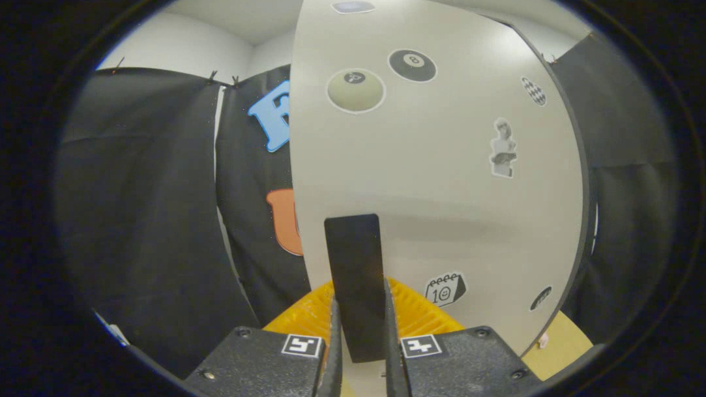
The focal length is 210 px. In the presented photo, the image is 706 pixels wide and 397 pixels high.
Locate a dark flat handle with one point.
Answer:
[355, 267]

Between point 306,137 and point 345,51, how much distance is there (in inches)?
3.76

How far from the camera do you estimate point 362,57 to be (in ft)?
0.45

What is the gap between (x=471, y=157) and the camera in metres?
0.14

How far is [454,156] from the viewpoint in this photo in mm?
143

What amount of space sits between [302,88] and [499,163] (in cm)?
17.2

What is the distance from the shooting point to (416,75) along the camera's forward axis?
139mm

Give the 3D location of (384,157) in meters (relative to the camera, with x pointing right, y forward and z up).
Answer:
(0.021, 0.139, 0.032)

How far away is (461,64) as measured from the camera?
144mm

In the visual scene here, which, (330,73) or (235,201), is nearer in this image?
(330,73)

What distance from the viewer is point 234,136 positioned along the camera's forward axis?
0.79 m

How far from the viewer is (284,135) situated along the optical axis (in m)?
0.77

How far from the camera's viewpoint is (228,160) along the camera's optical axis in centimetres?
77.4

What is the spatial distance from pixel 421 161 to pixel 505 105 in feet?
0.42

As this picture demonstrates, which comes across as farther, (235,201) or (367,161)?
(235,201)

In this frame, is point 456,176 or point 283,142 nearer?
point 456,176

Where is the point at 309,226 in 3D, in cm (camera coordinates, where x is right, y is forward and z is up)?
(-2.8, 13.7, -2.1)

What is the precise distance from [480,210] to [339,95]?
14.6 cm

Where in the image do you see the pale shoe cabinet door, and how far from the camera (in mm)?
(434, 156), 142 mm
